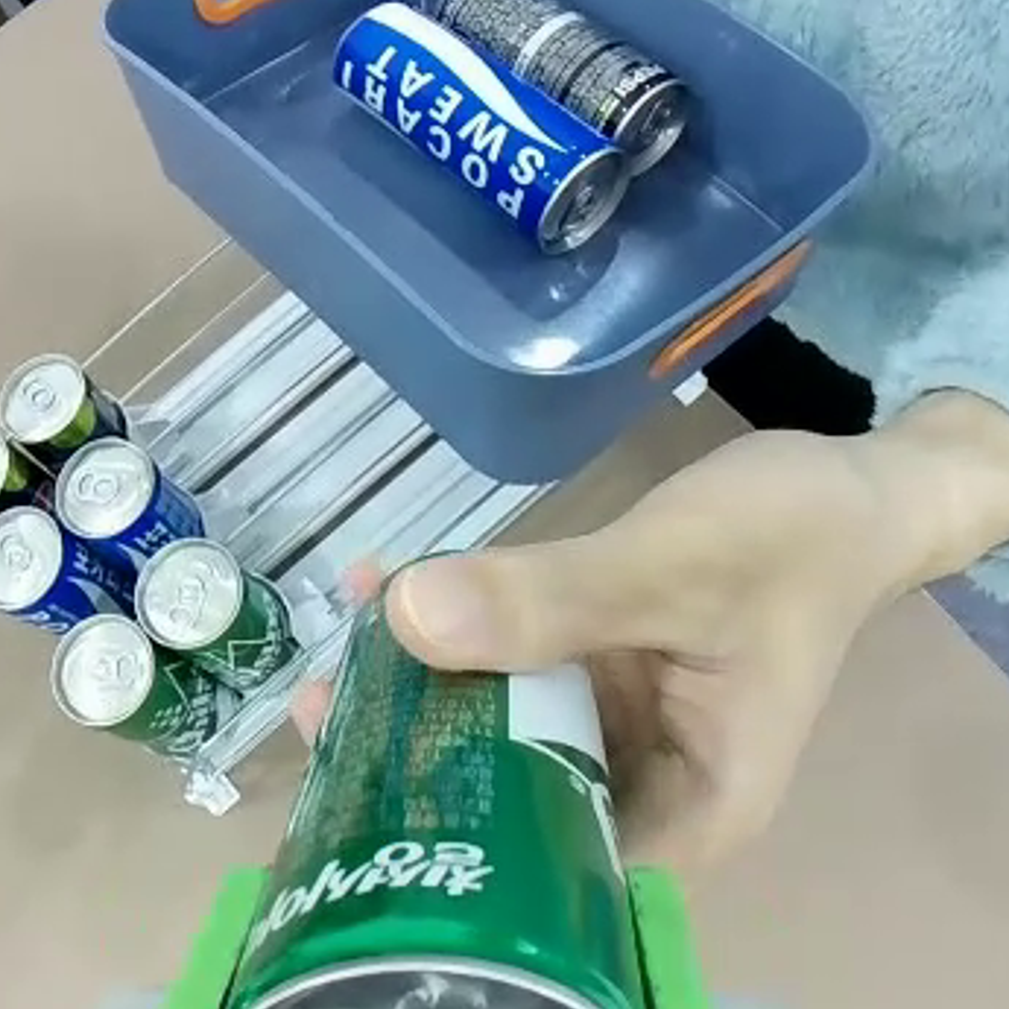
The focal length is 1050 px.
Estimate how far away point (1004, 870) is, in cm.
51.2
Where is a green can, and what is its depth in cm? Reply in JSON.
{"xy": [203, 606], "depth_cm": 46.6}
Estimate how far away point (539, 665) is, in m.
0.18
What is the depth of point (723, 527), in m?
0.21
